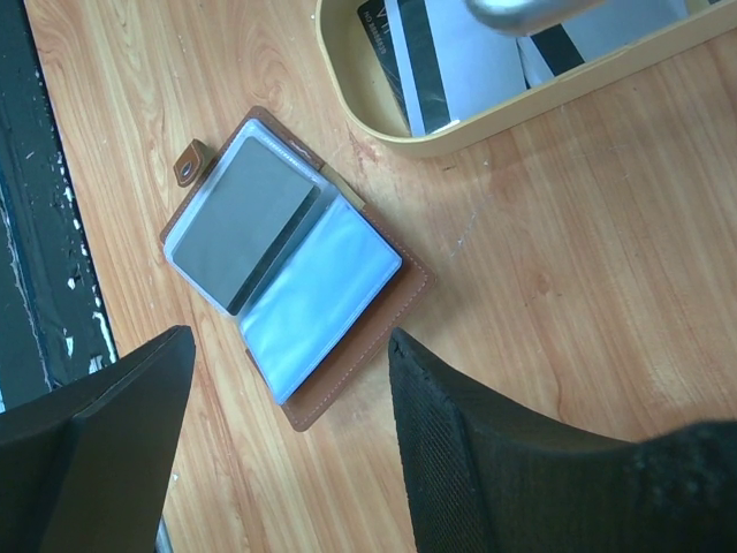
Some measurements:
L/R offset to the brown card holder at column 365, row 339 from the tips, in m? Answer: Right 0.033 m
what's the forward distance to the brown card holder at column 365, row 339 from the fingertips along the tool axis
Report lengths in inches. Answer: 1.7 in
